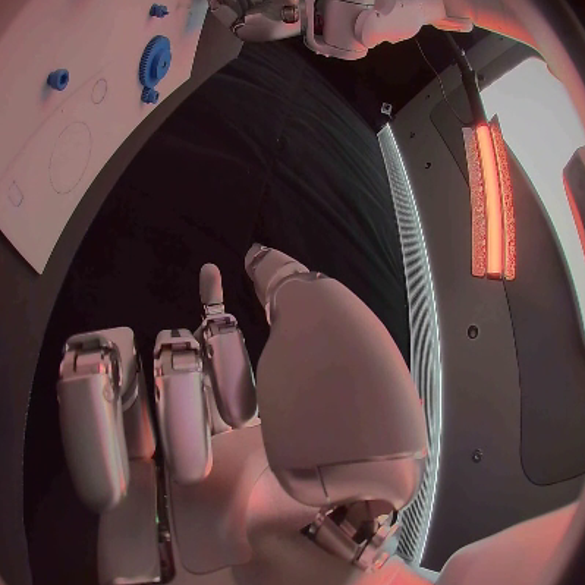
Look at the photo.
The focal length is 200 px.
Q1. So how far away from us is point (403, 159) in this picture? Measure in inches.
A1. 92.9 inches.

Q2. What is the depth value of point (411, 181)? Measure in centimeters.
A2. 219.5 centimeters.

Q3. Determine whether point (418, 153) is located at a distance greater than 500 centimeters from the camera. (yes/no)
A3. No.

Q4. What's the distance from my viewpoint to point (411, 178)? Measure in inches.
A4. 86.6 inches.

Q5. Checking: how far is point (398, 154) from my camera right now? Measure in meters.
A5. 2.417 meters.

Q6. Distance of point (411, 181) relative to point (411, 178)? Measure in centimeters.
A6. 3.8 centimeters.

